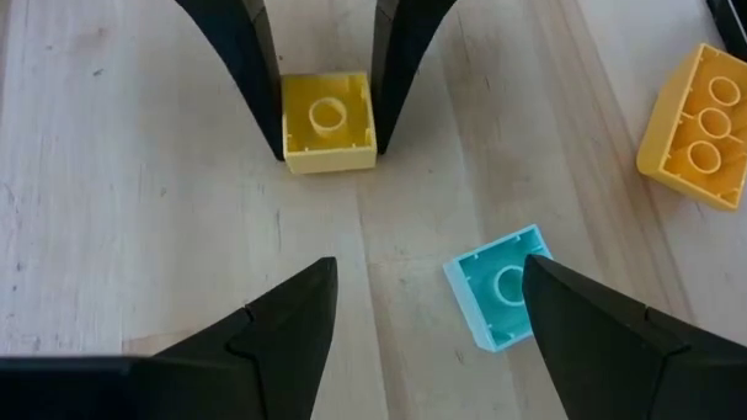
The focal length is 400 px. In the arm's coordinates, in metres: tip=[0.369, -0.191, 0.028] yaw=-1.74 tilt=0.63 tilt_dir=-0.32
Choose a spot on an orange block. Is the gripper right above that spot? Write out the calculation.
Orange block: at (703, 127)
Where the gripper would land: (413, 283)
Gap right in the image ~ 0.110 m
Gap up in the image ~ 0.057 m
Image right, in the arm's axes = (cos(yaw), sin(yaw)) = (cos(-1.74), sin(-1.74)) = (-0.168, -0.986)
Image up, in the arm's axes = (-sin(yaw), cos(yaw)) = (0.986, -0.168)
Move = gap right * image right + gap up * image up = 0.110 * (-0.168, -0.986) + 0.057 * (0.986, -0.168) = (0.038, -0.118) m
New position = tip + move = (0.369, -0.191) + (0.038, -0.118) = (0.407, -0.309) m
Distance to move = sqrt(0.038**2 + (-0.118)**2) = 0.124 m
Lined up (within 0.02 m)? 0.124 >= 0.02, so no
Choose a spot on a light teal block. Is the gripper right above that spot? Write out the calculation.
Light teal block: at (500, 288)
Where the gripper would land: (413, 283)
Gap right in the image ~ 0.026 m
Gap up in the image ~ -0.004 m
Image right, in the arm's axes = (cos(yaw), sin(yaw)) = (cos(-1.74), sin(-1.74)) = (-0.168, -0.986)
Image up, in the arm's axes = (-sin(yaw), cos(yaw)) = (0.986, -0.168)
Move = gap right * image right + gap up * image up = 0.026 * (-0.168, -0.986) + (-0.004) * (0.986, -0.168) = (-0.008, -0.025) m
New position = tip + move = (0.369, -0.191) + (-0.008, -0.025) = (0.361, -0.216) m
Distance to move = sqrt((-0.008)**2 + (-0.025)**2) = 0.026 m
Lined up (within 0.02 m)? 0.026 >= 0.02, so no
